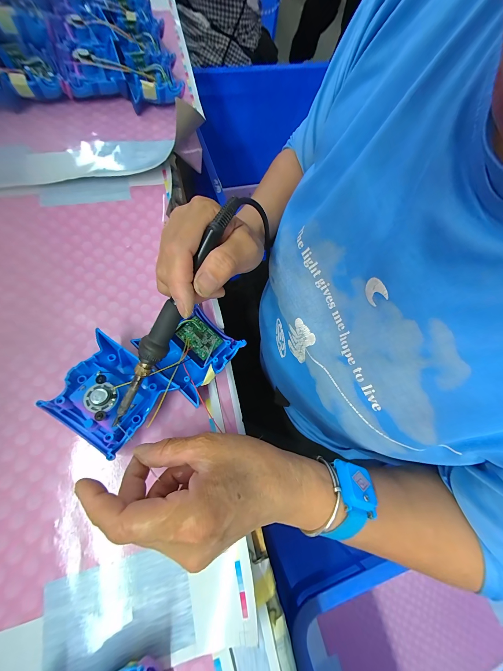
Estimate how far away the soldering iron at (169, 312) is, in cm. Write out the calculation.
Edge pixels: (270, 235), (117, 411)
Actual size across the view ≈ 19.0 cm
Size in pixels = √((270 - 117)² + (411 - 235)²) = 233 px
Focal length ≈ 250 px
Distance = focal length · actual size / size in pixels = 250 · 19.0 / 233 = 20.4 cm
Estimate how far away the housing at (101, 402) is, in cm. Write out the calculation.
Edge pixels: (133, 355), (74, 433)
Actual size across the view ≈ 9.2 cm
Size in pixels = √((133 - 74)² + (433 - 355)²) = 98 px
Distance = focal length · actual size / size in pixels = 250 · 9.2 / 98 = 23.5 cm
